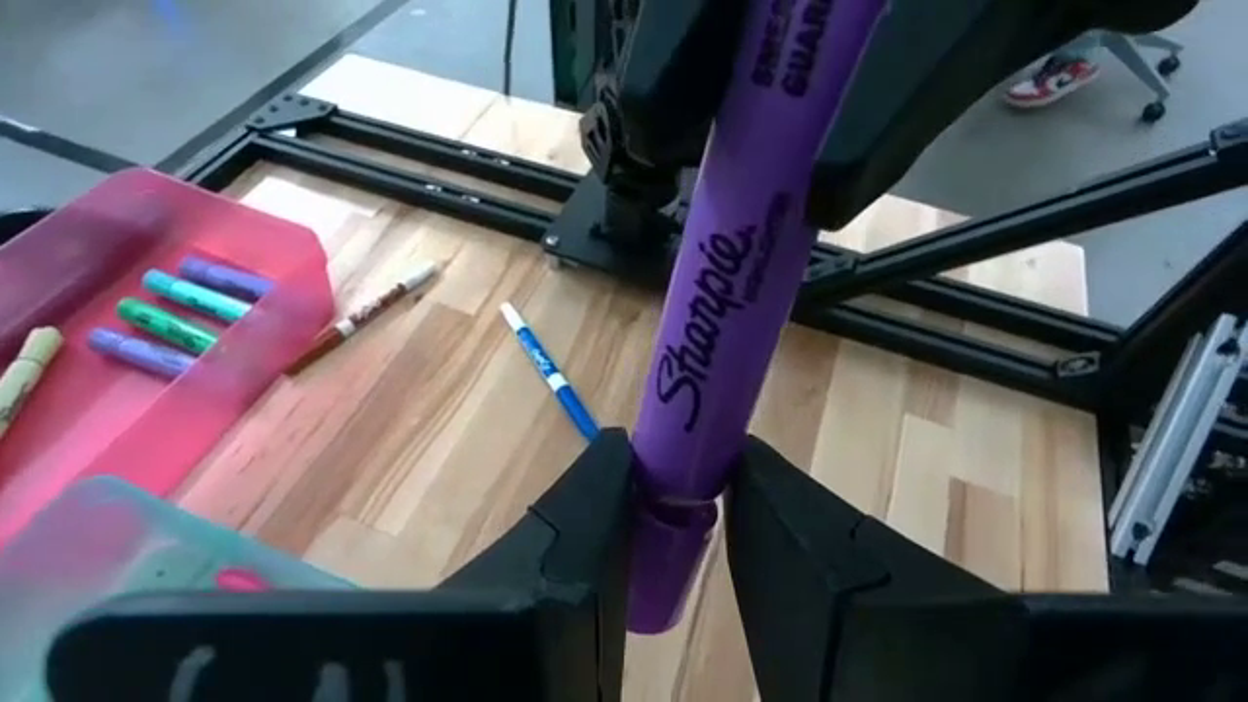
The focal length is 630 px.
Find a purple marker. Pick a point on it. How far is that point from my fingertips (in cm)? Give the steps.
Where the fingertips would meet: at (687, 467), depth ≈ 11.0 cm
Purple marker: at (747, 242), depth ≈ 7.7 cm
Ahead = object depth - fingertip depth = 7.7 - 11.0 = -3.3 cm
Right of the fingertips ≈ 0.4 cm
Down from the fingertips ≈ -3.3 cm
Distance = √(ahead² + right² + down²) = √((-3.3)² + 0.4² + (-3.3)²) = 4.7 cm
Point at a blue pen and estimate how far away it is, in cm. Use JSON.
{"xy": [539, 357], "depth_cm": 44.4}
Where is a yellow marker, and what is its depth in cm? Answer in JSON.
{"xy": [41, 348], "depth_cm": 42.1}
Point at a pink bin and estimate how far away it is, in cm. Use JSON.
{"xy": [110, 225], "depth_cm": 46.8}
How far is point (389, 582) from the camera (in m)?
0.357
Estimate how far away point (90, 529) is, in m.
0.329
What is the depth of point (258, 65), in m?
2.108
